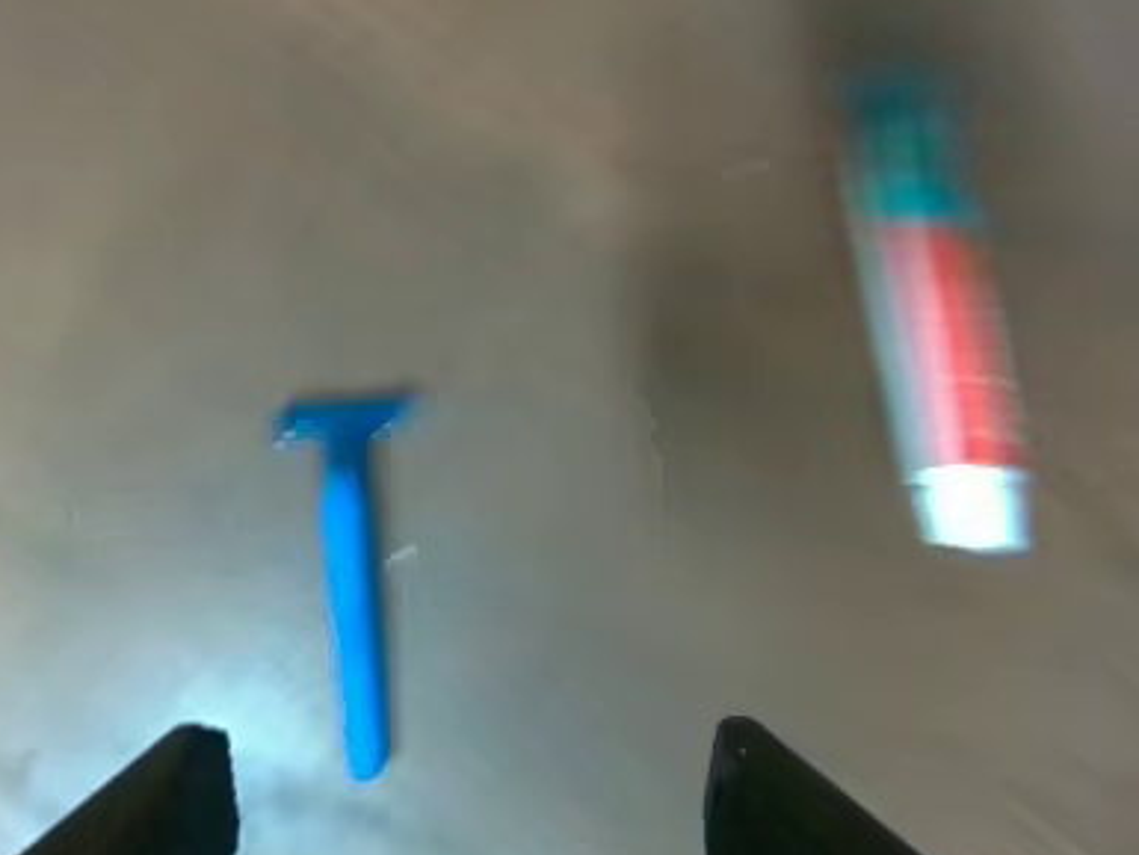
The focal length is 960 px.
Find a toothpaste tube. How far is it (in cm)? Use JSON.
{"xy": [933, 312], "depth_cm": 28.3}
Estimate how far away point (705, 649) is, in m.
0.293
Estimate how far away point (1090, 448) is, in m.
0.290
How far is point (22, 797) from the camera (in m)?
0.303
